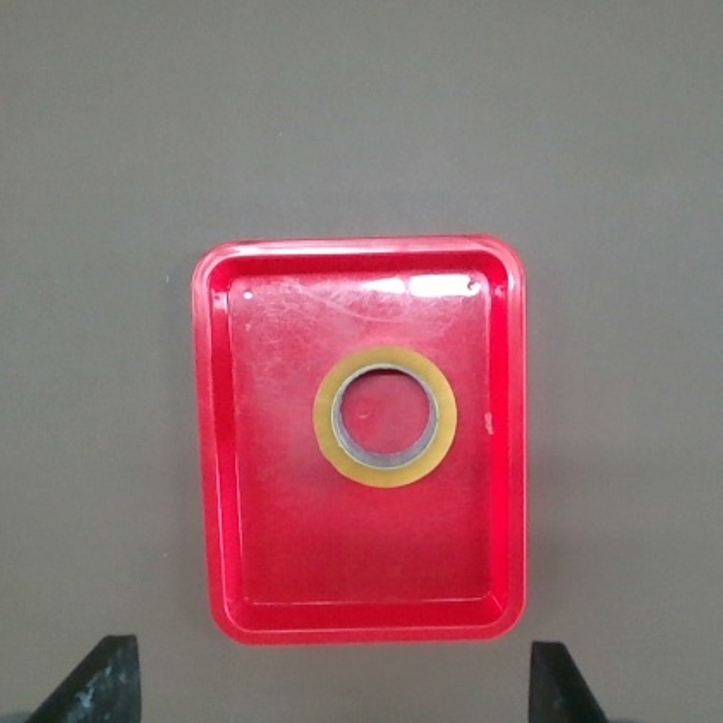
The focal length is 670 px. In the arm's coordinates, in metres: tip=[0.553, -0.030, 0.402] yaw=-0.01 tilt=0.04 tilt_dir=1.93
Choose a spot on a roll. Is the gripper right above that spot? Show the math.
Roll: at (387, 419)
Going straight down, the gripper lands at: (373, 447)
Gap right in the image ≈ 0.012 m
Gap up in the image ≈ 0.023 m
Image right, in the arm's axes = (cos(yaw), sin(yaw)) = (cos(-0.01), sin(-0.01)) = (1.000, -0.010)
Image up, in the arm's axes = (-sin(yaw), cos(yaw)) = (0.010, 1.000)
Move = gap right · image right + gap up · image up = 0.012 · (1.000, -0.010) + 0.023 · (0.010, 1.000) = (0.012, 0.023) m
New position = tip + move = (0.553, -0.030) + (0.012, 0.023) = (0.565, -0.007) m
Length of the move = √(0.012² + 0.023²) = 0.026 m
Lined up (within 0.02 m)? 0.026 ≥ 0.02, so no
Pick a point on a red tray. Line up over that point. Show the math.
Red tray: at (227, 584)
Going straight down, the gripper lands at: (373, 447)
Gap right in the image ≈ -0.125 m
Gap up in the image ≈ -0.114 m
Image right, in the arm's axes = (cos(yaw), sin(yaw)) = (cos(-0.01), sin(-0.01)) = (1.000, -0.010)
Image up, in the arm's axes = (-sin(yaw), cos(yaw)) = (0.010, 1.000)
Move = gap right · image right + gap up · image up = -0.125 · (1.000, -0.010) + (-0.114) · (0.010, 1.000) = (-0.126, -0.113) m
New position = tip + move = (0.553, -0.030) + (-0.126, -0.113) = (0.427, -0.143) m
Length of the move = √((-0.126)² + (-0.113)²) = 0.169 m
Lined up before the move (within 0.02 m)? 0.169 ≥ 0.02, so no
